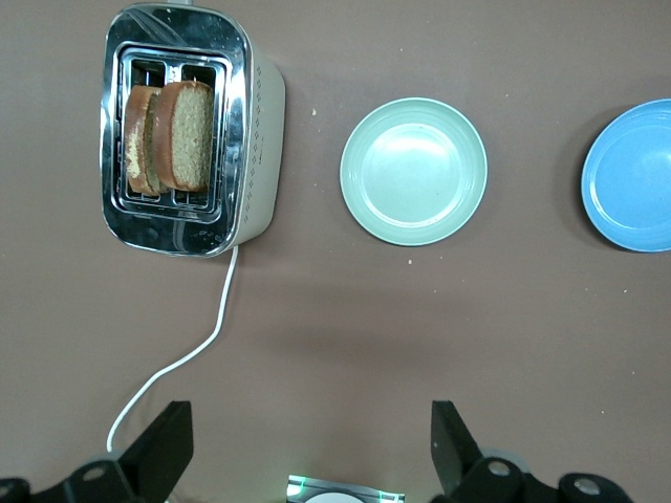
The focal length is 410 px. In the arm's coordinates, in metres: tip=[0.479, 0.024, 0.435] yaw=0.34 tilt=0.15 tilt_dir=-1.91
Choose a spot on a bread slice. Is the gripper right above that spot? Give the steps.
Bread slice: pixel (182, 115)
Spot straight below the gripper: (360, 236)
Gap right in the image ≈ -0.157 m
Gap up in the image ≈ 0.150 m
Image right, in the arm's axes = (cos(yaw), sin(yaw)) = (cos(0.34), sin(0.34)) = (0.943, 0.333)
Image up, in the arm's axes = (-sin(yaw), cos(yaw)) = (-0.333, 0.943)
Move = gap right × image right + gap up × image up = -0.157 × (0.943, 0.333) + 0.150 × (-0.333, 0.943) = (-0.198, 0.089) m
New position = tip + move = (0.479, 0.024) + (-0.198, 0.089) = (0.281, 0.113) m
Distance to move = √((-0.198)² + 0.089²) = 0.217 m
Lined up (within 0.02 m)? 0.217 ≥ 0.02, so no
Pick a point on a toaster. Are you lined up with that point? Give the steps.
Toaster: pixel (159, 44)
Spot straight below the gripper: (360, 236)
Gap right in the image ≈ -0.186 m
Gap up in the image ≈ 0.222 m
Image right, in the arm's axes = (cos(yaw), sin(yaw)) = (cos(0.34), sin(0.34)) = (0.943, 0.333)
Image up, in the arm's axes = (-sin(yaw), cos(yaw)) = (-0.333, 0.943)
Move = gap right × image right + gap up × image up = -0.186 × (0.943, 0.333) + 0.222 × (-0.333, 0.943) = (-0.249, 0.147) m
New position = tip + move = (0.479, 0.024) + (-0.249, 0.147) = (0.230, 0.171) m
Distance to move = √((-0.249)² + 0.147²) = 0.289 m
Lined up (within 0.02 m)? 0.289 ≥ 0.02, so no
